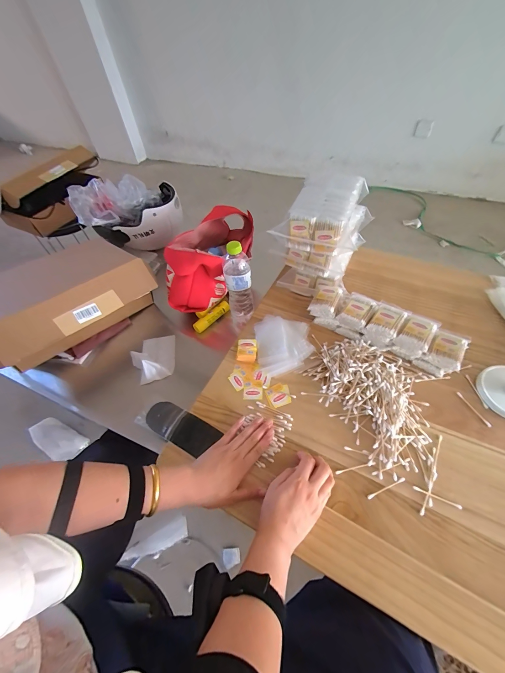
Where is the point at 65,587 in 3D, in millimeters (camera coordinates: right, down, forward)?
(-143, 192, 207)

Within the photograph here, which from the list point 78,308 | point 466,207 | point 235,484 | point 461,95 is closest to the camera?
point 235,484

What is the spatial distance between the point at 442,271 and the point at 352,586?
740 millimetres

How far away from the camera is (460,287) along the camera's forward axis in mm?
694

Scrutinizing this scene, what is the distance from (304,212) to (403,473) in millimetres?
510

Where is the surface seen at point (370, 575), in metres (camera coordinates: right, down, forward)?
(0.166, 0.337, 0.381)

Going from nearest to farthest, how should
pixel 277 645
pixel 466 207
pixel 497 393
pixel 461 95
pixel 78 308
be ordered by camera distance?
pixel 277 645
pixel 497 393
pixel 78 308
pixel 461 95
pixel 466 207

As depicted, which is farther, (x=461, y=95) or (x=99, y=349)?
(x=461, y=95)

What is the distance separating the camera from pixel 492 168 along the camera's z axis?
1754 mm

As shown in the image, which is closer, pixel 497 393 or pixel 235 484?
pixel 235 484

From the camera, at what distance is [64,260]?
75.5 cm

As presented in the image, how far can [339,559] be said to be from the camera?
393 mm

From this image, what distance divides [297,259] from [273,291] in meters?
0.114

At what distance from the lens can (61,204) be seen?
1.025 meters

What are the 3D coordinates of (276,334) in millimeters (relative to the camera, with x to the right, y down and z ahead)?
(54, -5, 611)

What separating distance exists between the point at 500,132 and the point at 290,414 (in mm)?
2251

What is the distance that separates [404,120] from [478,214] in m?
0.792

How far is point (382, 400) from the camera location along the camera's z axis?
495mm

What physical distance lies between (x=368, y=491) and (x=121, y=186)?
993 millimetres

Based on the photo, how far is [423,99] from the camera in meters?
1.683

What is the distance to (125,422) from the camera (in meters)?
0.676

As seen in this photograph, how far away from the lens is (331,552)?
398 mm

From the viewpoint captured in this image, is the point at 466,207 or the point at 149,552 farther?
the point at 466,207
